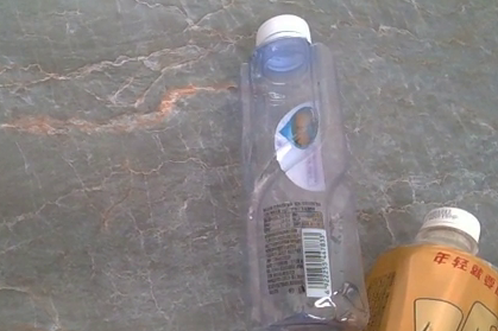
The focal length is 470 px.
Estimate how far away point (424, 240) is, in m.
0.251
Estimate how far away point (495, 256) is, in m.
0.328
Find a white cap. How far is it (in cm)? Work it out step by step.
Location: (283, 27)
Edge pixels: (257, 31), (308, 27)
Span in the image = √((308 − 257)² + (31 − 27)²) = 51 px
Actual span ≈ 2.9 cm
Distance = focal length × actual span / span in the image = 470 × 2.9 / 51 = 26.7 cm
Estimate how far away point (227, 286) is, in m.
0.242
